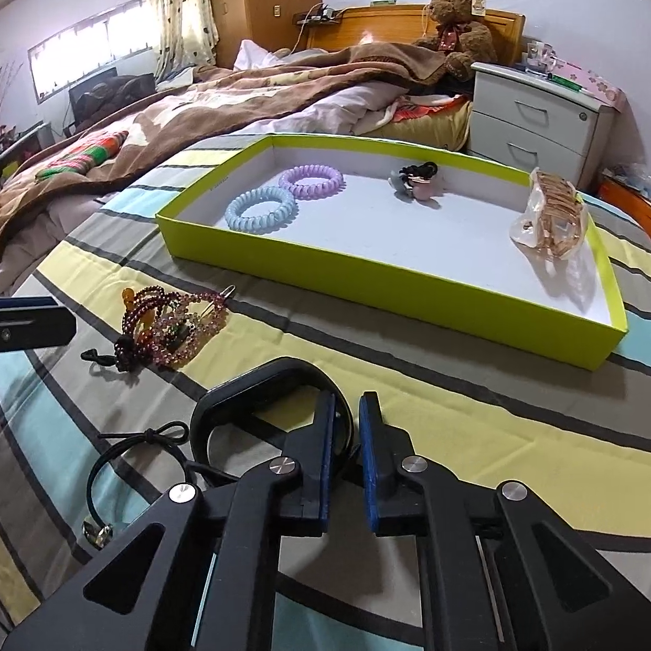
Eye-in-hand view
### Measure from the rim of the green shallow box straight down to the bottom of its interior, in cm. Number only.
3.1

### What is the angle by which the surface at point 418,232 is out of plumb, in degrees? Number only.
89

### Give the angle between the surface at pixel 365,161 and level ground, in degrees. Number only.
75

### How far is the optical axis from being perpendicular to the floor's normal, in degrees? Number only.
52

